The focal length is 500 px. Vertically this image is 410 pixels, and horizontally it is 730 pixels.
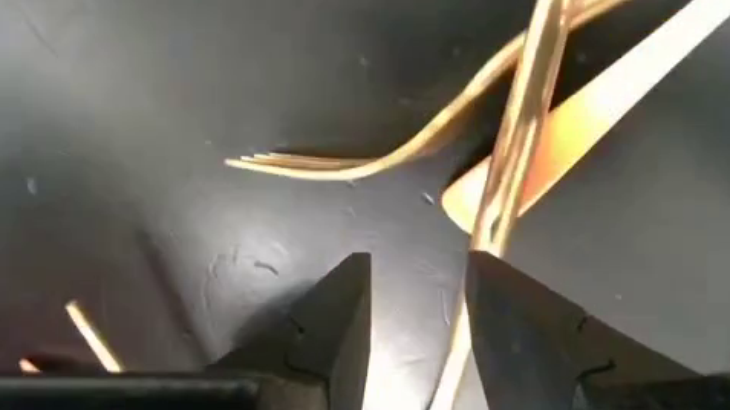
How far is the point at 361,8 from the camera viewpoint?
4.41 inches

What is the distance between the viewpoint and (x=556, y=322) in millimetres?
73

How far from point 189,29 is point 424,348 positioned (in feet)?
0.377

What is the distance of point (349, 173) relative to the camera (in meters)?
0.129

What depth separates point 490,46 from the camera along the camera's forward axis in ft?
0.353

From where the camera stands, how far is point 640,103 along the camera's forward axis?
0.104 meters

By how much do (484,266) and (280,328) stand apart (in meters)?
0.043

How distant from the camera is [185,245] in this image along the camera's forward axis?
0.167 metres

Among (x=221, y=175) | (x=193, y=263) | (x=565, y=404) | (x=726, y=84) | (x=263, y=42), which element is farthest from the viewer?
(x=193, y=263)

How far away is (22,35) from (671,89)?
0.568 feet

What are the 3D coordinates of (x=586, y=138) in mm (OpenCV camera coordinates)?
(49, -15, 108)

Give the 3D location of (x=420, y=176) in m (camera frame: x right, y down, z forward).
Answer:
(0.014, -0.007, 0.128)

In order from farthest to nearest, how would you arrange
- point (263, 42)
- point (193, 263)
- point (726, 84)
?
point (193, 263) → point (263, 42) → point (726, 84)

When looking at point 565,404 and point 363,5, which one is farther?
point 363,5

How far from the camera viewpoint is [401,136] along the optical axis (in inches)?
4.88

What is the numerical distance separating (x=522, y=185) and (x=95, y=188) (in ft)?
0.451

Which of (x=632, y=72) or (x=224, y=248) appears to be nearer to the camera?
(x=632, y=72)

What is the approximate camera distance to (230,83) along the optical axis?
0.132 m

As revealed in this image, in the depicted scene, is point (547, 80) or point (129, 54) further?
point (129, 54)

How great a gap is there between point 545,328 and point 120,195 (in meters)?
0.144

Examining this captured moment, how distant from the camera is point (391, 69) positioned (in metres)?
0.117

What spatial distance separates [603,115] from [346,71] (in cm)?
5.9

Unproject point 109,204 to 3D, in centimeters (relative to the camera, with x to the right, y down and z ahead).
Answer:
(-8.7, 0.0, 16.9)
